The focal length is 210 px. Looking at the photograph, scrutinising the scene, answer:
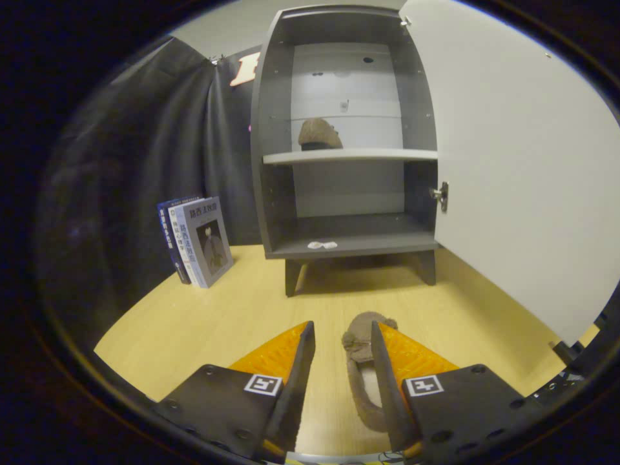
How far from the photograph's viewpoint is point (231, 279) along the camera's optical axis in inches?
22.55

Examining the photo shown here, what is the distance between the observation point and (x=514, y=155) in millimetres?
141

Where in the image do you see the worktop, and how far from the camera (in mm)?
[236, 310], 421 mm

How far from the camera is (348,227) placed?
1.774 ft

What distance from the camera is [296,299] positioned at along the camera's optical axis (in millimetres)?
446

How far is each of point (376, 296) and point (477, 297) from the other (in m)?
0.235

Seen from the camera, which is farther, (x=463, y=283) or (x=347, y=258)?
(x=347, y=258)

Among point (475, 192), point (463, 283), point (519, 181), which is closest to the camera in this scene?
point (519, 181)

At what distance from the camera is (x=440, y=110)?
0.909 ft

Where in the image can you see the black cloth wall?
(145,155)

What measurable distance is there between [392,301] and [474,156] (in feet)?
1.158

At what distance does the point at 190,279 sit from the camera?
551 millimetres

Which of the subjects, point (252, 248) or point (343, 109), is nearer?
point (343, 109)

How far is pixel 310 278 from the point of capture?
1.757ft

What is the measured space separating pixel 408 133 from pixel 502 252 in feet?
1.576

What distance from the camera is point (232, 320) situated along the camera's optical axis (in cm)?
39.0

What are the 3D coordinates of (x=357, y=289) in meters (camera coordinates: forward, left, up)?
(0.458, -0.105, -0.150)

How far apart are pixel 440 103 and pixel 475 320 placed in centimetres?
48.7

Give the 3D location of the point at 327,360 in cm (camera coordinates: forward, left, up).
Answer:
(26.9, -1.7, -22.3)
